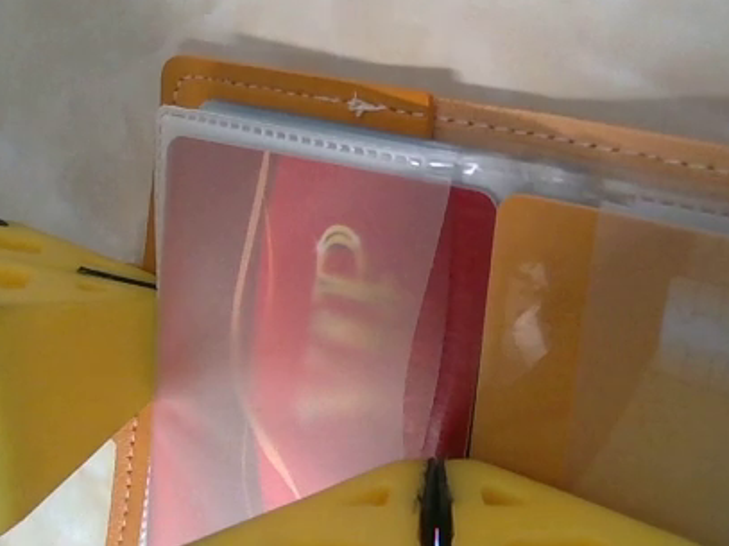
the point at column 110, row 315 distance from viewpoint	11.0 cm
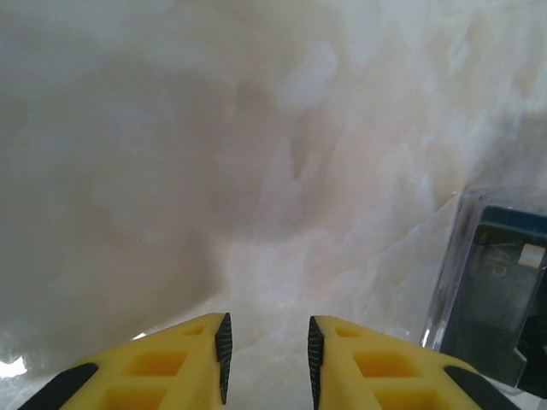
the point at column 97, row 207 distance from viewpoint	7.7 cm
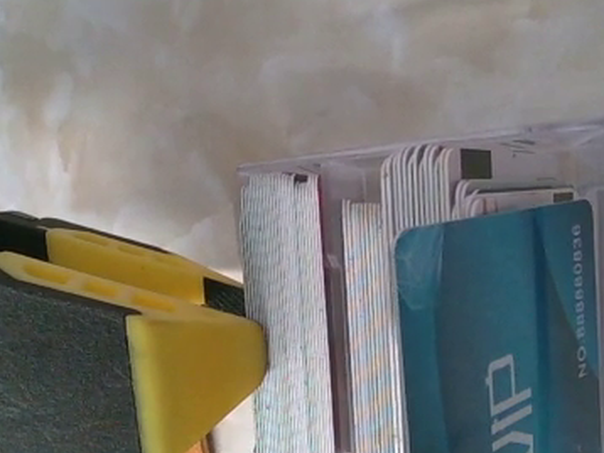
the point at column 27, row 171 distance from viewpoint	30.8 cm
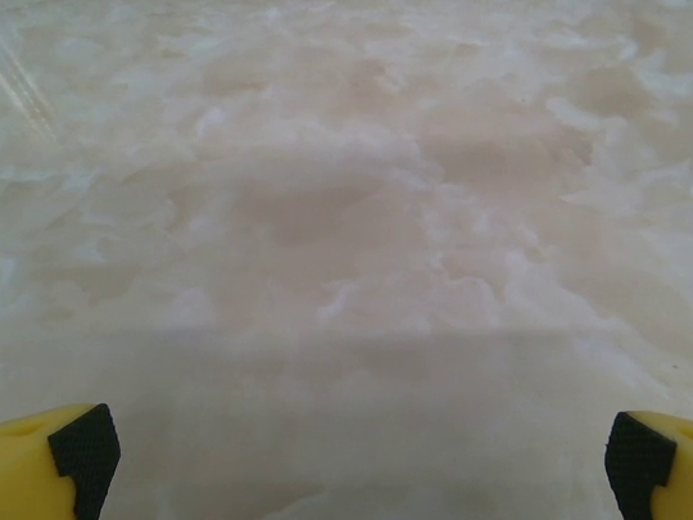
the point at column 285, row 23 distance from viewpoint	26.0 cm
